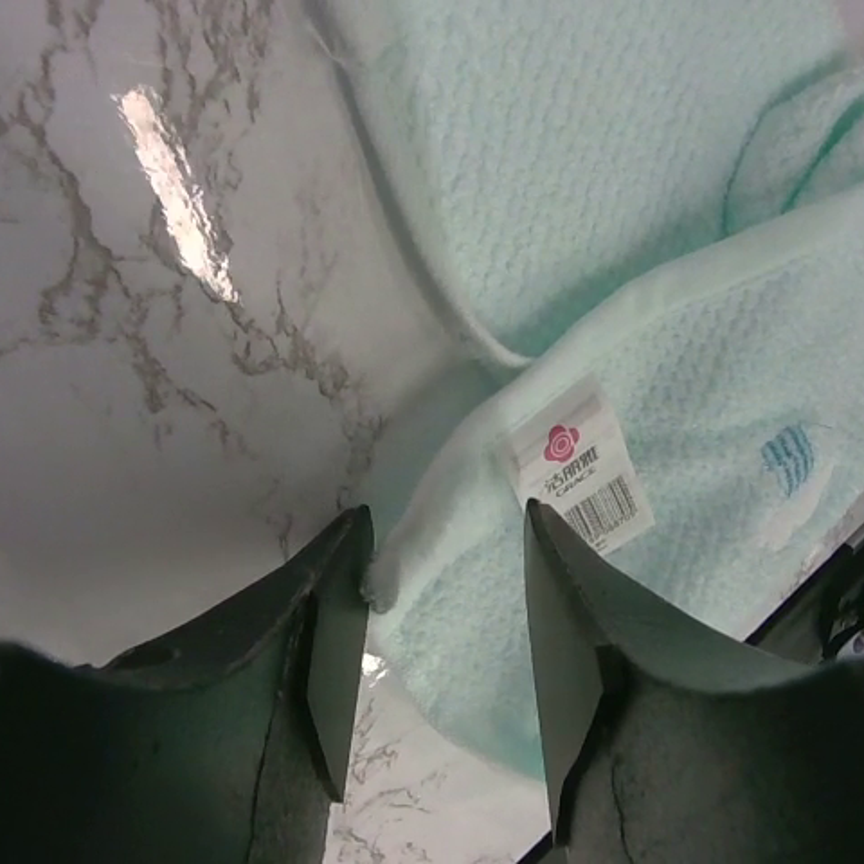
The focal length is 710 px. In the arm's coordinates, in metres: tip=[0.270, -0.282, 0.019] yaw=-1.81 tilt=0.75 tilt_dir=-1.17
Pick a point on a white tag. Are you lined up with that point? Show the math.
White tag: at (567, 459)
Where the gripper would land if lowered straight down: (443, 522)
Gap right in the picture ~ 0.031 m
Gap up in the picture ~ 0.008 m
Picture right, in the arm's axes = (cos(yaw), sin(yaw)) = (cos(-1.81), sin(-1.81)) = (-0.237, -0.972)
Picture up, in the arm's axes = (-sin(yaw), cos(yaw)) = (0.972, -0.237)
Move = gap right * picture right + gap up * picture up = 0.031 * (-0.237, -0.972) + 0.008 * (0.972, -0.237) = (0.000, -0.032) m
Target = tip + move = (0.270, -0.282) + (0.000, -0.032) = (0.270, -0.314) m
Distance to move = sqrt(0.000**2 + (-0.032)**2) = 0.032 m
Lined up (within 0.02 m)? 0.032 >= 0.02, so no
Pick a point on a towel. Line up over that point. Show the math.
Towel: at (762, 368)
Where the gripper would land if lowered straight down: (443, 522)
Gap right in the picture ~ 0.091 m
Gap up in the picture ~ 0.018 m
Picture right, in the arm's axes = (cos(yaw), sin(yaw)) = (cos(-1.81), sin(-1.81)) = (-0.237, -0.972)
Picture up, in the arm's axes = (-sin(yaw), cos(yaw)) = (0.972, -0.237)
Move = gap right * picture right + gap up * picture up = 0.091 * (-0.237, -0.972) + 0.018 * (0.972, -0.237) = (-0.004, -0.093) m
Target = tip + move = (0.270, -0.282) + (-0.004, -0.093) = (0.266, -0.375) m
Distance to move = sqrt((-0.004)**2 + (-0.093)**2) = 0.093 m
Lined up before the move (within 0.02 m)? 0.093 >= 0.02, so no
